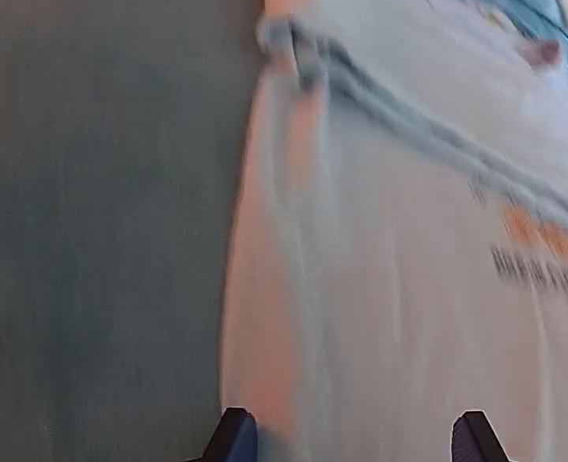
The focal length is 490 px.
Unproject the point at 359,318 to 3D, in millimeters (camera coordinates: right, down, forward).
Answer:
(25, 29, 156)

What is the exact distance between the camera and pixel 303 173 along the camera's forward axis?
6.80 inches

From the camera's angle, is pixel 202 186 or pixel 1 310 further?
pixel 202 186

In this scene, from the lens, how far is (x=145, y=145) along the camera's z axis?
0.154m

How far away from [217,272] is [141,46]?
9.6 centimetres

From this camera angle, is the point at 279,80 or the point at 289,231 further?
the point at 279,80

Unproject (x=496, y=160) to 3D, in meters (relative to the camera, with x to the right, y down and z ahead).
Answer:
(0.112, -0.040, 0.241)

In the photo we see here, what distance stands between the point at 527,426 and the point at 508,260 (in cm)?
7.7

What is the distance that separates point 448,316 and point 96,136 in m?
0.140

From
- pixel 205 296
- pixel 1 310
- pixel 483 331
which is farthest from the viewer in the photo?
pixel 483 331

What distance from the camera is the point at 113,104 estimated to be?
15.6cm

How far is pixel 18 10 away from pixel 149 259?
0.117 meters

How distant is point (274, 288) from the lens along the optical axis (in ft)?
0.483

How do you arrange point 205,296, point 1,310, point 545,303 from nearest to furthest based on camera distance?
point 1,310 → point 205,296 → point 545,303

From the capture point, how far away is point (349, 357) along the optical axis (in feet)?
0.484

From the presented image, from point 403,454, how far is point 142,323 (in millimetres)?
90

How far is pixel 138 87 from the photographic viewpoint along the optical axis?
0.537 feet

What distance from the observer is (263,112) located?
0.177 metres

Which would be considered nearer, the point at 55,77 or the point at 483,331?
the point at 55,77

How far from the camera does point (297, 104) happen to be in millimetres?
186

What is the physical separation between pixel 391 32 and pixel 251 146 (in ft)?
0.438

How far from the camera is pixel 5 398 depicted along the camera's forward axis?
102 mm

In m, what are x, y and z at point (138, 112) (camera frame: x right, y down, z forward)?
(-0.050, -0.041, 0.159)
